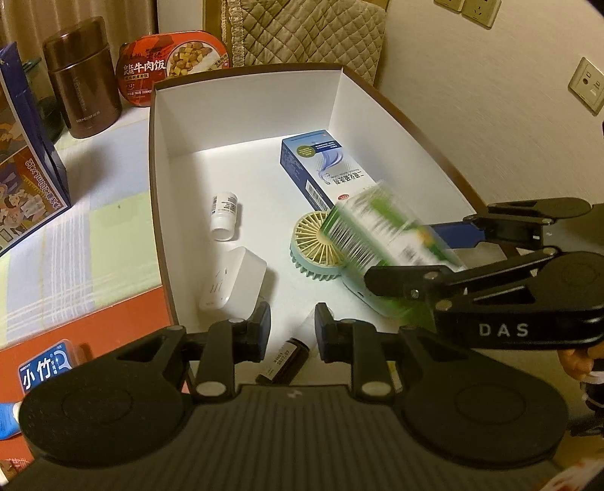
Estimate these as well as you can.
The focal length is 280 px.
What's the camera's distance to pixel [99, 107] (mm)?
337 mm
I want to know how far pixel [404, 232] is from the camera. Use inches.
6.6 in
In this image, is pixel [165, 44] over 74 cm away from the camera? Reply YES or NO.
NO
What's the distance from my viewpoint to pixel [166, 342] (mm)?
80 mm
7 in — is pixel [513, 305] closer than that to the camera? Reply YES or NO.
YES
